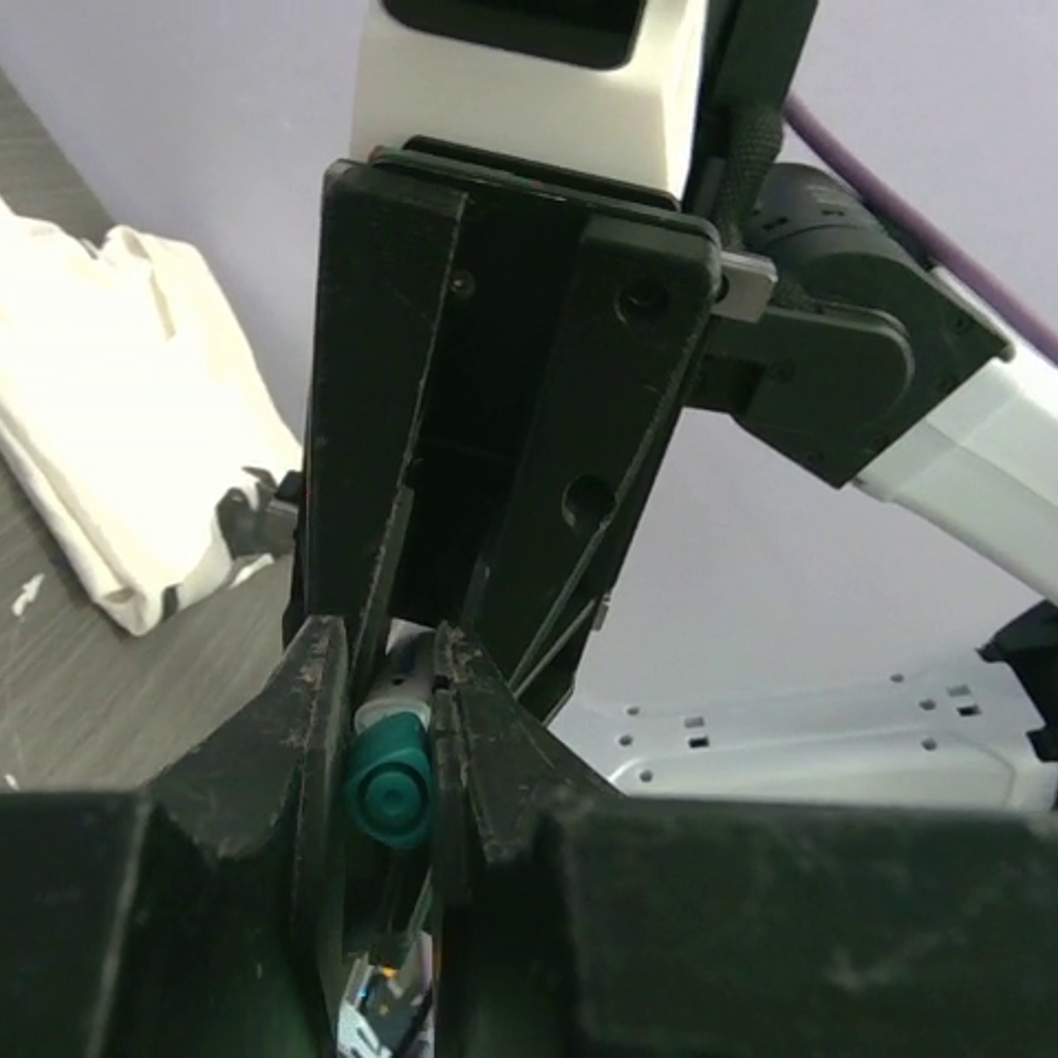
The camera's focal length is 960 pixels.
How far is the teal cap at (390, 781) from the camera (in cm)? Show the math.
True size ≈ 1.6 cm
Endpoints: (390, 717), (390, 845)
Apparent size = 845 - 717 = 128 px
Depth = focal length · true size / apparent size = 960 · 1.6 / 128 = 12.0 cm
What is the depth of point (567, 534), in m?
0.15
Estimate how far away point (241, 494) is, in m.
0.55
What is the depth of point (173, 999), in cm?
4.5
